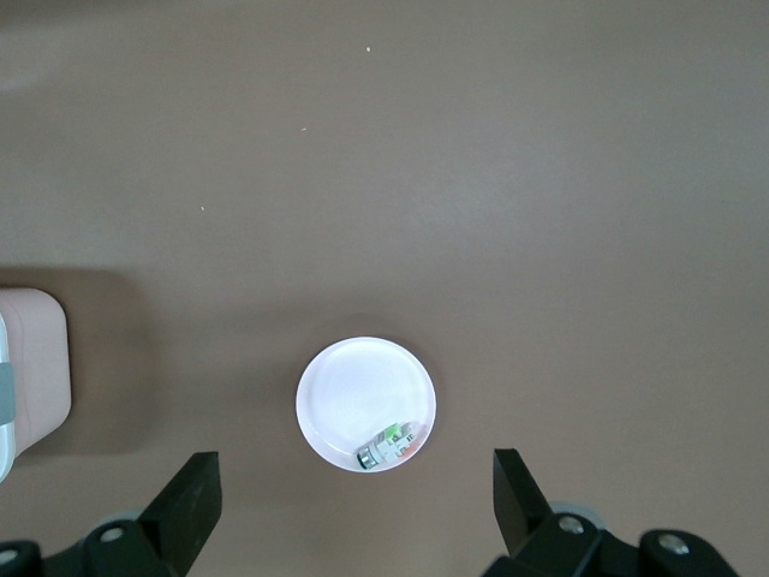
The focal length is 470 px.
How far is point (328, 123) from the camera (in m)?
0.595
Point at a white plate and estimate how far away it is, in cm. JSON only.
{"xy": [364, 385], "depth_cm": 62.5}
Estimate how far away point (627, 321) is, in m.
0.614
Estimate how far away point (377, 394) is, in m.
0.626
